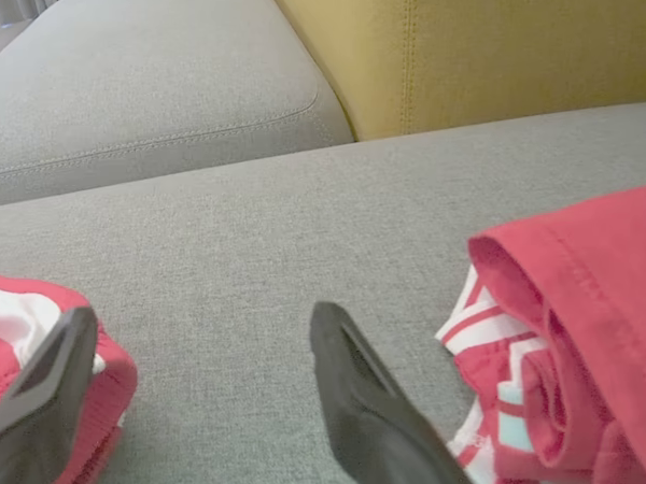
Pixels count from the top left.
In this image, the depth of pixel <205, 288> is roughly 25 centimeters.
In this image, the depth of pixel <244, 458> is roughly 18 centimeters.
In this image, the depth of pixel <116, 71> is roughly 63 centimeters.
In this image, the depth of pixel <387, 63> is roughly 53 centimeters.
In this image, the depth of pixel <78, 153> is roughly 53 centimeters.
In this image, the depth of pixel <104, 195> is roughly 36 centimeters.
